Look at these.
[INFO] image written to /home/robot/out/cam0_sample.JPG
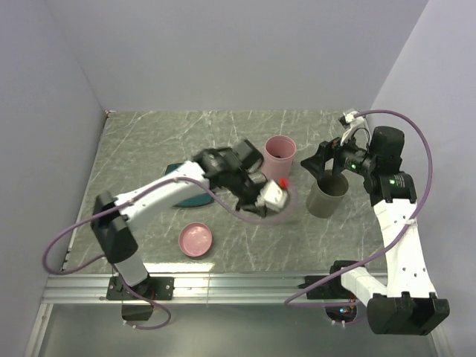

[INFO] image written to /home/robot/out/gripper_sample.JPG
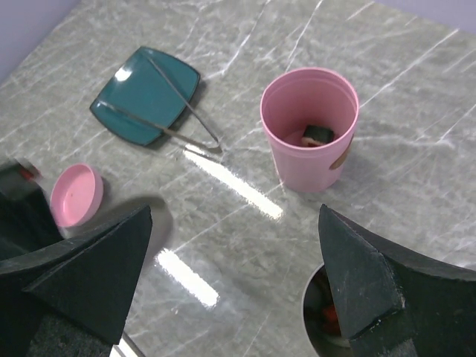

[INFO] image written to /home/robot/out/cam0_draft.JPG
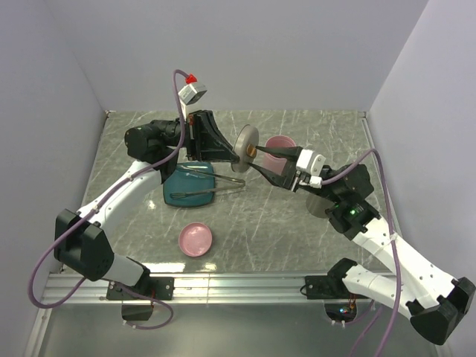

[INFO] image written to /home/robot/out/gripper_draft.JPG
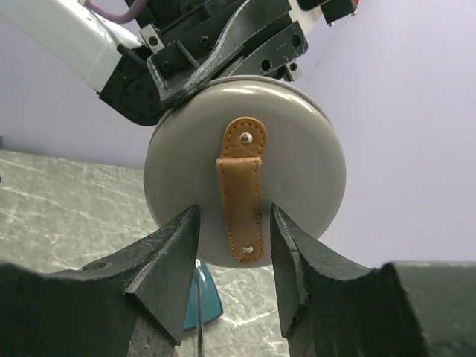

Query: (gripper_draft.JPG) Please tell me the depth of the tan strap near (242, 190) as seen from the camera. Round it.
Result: 0.13 m
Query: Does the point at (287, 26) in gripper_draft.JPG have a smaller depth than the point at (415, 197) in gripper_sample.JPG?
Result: yes
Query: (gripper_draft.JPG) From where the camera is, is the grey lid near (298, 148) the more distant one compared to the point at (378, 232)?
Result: no
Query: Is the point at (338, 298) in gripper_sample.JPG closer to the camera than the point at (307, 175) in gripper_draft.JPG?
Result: yes
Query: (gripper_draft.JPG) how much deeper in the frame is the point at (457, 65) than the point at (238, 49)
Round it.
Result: 0.42 m
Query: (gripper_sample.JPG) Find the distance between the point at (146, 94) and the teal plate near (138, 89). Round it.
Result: 0.03 m
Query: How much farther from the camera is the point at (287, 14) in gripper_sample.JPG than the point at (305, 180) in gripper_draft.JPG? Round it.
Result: 0.42 m
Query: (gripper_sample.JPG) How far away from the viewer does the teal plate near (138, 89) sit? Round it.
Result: 0.57 m
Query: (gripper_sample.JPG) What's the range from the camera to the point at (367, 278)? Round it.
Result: 0.09 m
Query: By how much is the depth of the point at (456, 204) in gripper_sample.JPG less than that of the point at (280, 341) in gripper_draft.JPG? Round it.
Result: 0.21 m
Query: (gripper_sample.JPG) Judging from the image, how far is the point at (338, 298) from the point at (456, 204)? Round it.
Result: 0.38 m
